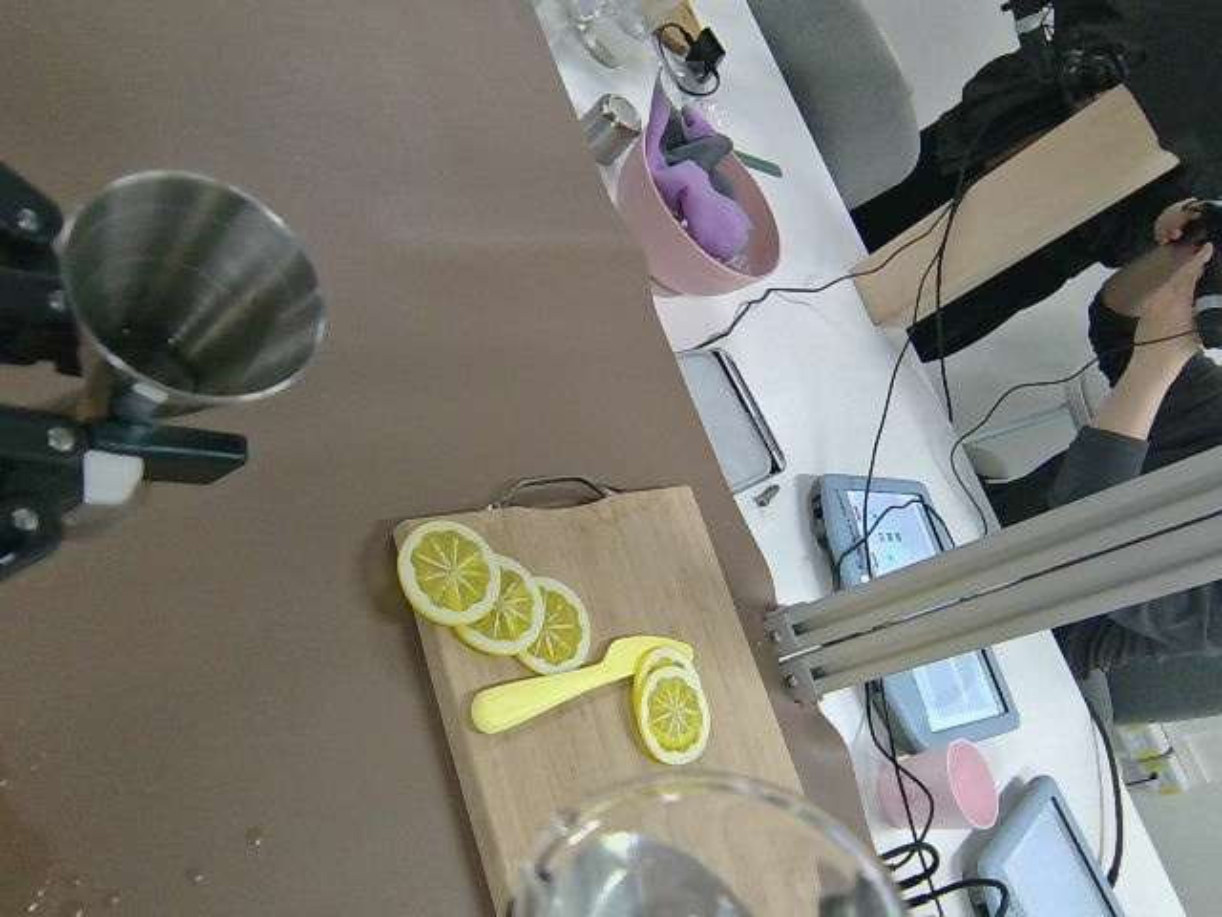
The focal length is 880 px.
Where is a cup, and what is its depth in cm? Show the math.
Location: (957, 774)
Endpoints: (879, 784), (993, 784)
Size in the image = 993 - 879 = 114 px
Actual size: about 10.0 cm
Distance from the camera = focal length * actual size / size in the image = 880 * 10.0 / 114 = 77.2 cm
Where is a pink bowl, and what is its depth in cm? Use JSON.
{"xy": [680, 266], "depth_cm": 86.0}
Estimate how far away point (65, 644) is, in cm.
36.7
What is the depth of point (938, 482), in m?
1.169
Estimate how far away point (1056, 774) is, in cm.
104.3
